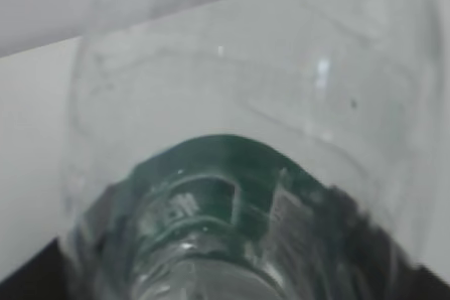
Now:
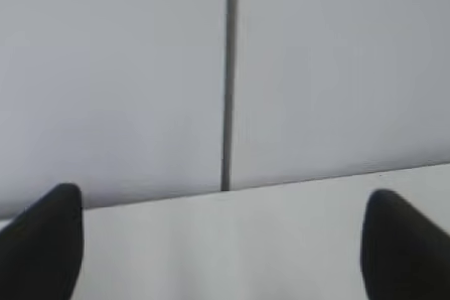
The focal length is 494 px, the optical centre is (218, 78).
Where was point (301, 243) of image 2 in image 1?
[98, 91]
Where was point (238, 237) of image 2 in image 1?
out of view
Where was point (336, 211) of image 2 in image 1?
[146, 47]
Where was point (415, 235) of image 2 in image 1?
on the gripper
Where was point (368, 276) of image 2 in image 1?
on the gripper
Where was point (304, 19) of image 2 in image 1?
out of view
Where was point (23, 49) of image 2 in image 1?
out of view
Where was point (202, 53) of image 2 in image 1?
out of view
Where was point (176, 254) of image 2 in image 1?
out of view
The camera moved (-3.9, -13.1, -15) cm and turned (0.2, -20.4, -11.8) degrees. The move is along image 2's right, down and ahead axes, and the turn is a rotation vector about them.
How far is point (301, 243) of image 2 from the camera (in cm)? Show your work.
In image 1: (98, 91)
Lens distortion: small
Without the rotation = (98, 91) rotated by (-0.2, 20.4, 11.8) degrees = (275, 86)
Disparity in y = 86 - 243 = -157 px
Pixels from centre = 86 - 78 = 8 px
Depth = (focal length * move down - pixels from centre * move ahead) / disparity = (494 * (-13.1) - 8 * (-15)) / (-157) = (-6471.4 - (-120)) / (-157) = -6351.4 / (-157) = 40.5 cm
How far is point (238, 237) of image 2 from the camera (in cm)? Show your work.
In image 1: out of view, so can't triangulate
Estimated depth: about 41.2 cm
